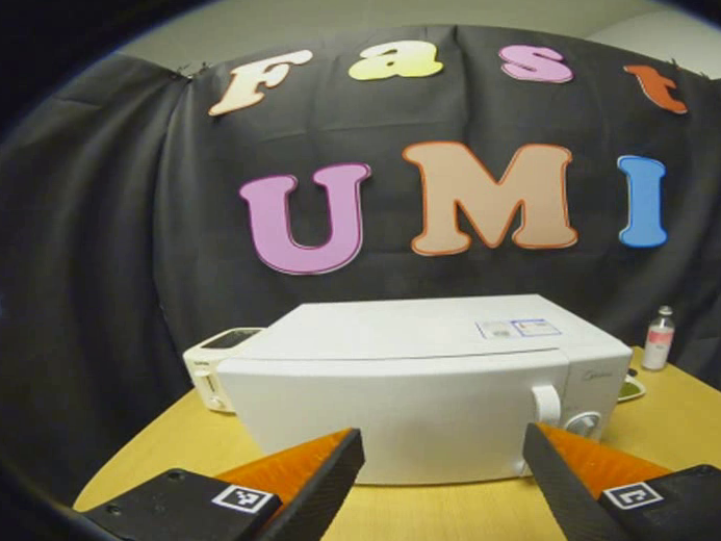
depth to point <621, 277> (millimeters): 592
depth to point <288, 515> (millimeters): 65
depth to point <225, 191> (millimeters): 719
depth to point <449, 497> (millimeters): 275
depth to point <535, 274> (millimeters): 633
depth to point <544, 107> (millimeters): 556
